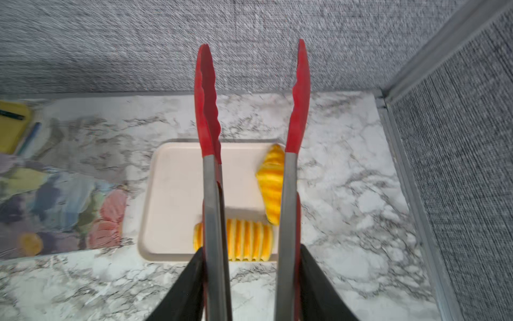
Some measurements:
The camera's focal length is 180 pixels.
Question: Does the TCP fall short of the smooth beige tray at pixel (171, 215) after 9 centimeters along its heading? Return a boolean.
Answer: True

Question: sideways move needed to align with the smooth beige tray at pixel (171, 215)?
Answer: Left: 16.0 centimeters.

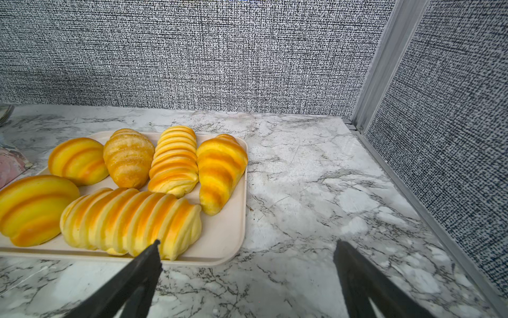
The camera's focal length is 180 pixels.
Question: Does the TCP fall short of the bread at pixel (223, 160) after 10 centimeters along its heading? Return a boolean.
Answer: True

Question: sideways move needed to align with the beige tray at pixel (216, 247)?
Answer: Left: 3.7 centimeters.

